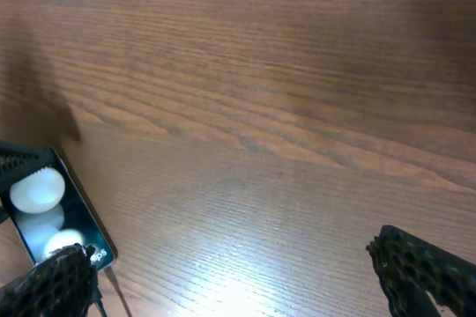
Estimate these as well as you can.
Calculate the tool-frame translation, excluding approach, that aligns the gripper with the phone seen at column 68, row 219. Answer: left by 17.6 cm, down by 12.9 cm
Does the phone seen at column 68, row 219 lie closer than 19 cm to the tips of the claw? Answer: no
